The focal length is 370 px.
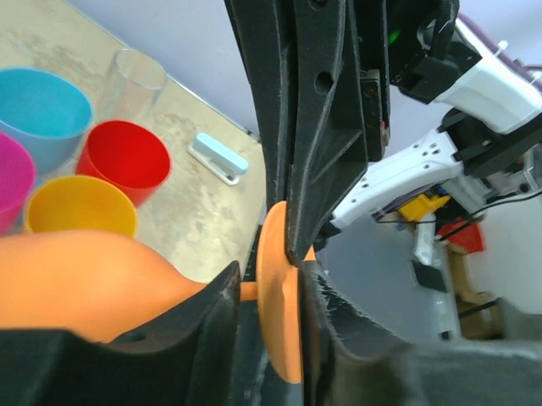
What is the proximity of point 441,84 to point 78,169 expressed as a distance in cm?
33.4

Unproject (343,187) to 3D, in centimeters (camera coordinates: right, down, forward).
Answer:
(3.9, -0.8, 19.4)

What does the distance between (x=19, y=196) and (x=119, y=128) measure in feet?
0.375

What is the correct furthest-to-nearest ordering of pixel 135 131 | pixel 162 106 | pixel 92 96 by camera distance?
pixel 162 106, pixel 92 96, pixel 135 131

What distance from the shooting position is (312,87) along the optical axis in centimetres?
15.4

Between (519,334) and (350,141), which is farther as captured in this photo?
(519,334)

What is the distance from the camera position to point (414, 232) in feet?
3.161

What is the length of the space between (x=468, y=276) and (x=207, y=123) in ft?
8.906

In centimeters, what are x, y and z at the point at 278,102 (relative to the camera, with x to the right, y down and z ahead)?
(0.3, -4.4, 16.0)

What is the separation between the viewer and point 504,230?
110.21 inches

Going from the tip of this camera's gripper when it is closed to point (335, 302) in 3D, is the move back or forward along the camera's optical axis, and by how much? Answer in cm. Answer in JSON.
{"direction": "back", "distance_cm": 5.0}

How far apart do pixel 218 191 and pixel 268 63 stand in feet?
1.632

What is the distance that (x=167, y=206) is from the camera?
56.5 centimetres

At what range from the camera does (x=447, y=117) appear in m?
0.479

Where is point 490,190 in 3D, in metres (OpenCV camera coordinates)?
(0.831, -0.047, 1.317)

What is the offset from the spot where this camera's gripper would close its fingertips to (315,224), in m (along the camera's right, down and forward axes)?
(0.019, -0.016, 0.026)

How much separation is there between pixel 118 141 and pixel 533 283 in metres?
2.865

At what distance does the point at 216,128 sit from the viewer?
2.404 ft

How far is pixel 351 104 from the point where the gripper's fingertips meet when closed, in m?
0.088

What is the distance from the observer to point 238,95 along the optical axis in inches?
30.81

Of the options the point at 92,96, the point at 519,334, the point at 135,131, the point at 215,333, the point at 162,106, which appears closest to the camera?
the point at 215,333

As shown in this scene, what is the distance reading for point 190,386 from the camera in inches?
2.55

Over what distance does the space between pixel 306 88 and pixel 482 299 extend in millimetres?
2738

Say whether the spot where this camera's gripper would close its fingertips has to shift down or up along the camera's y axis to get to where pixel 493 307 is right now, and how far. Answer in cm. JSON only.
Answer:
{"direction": "down", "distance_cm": 62.8}

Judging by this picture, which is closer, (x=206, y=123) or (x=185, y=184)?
(x=185, y=184)

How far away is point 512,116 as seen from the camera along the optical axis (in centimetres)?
37.8

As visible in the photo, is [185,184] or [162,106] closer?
[185,184]
